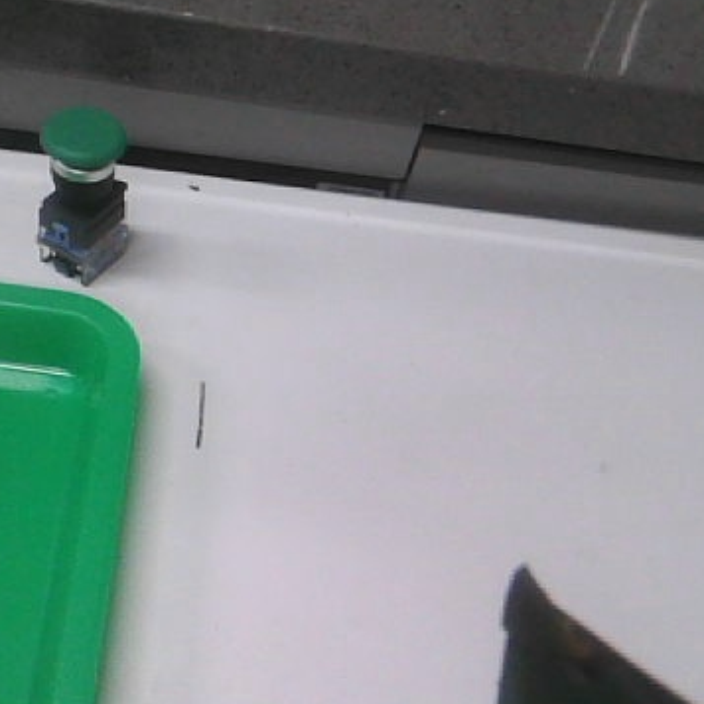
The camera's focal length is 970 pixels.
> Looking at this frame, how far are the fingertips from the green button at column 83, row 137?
Estimated at 0.354 metres.
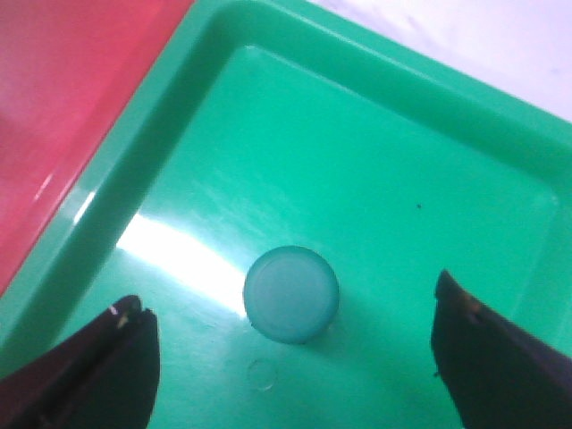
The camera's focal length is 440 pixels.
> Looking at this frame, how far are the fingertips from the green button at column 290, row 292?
Estimated at 0.057 metres.
